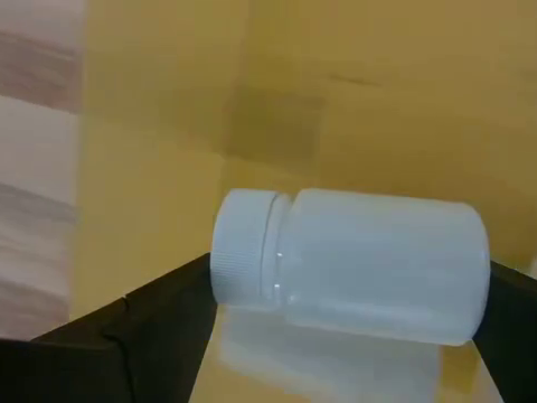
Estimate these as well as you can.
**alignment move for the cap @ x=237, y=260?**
27 mm to the left, then 10 mm up

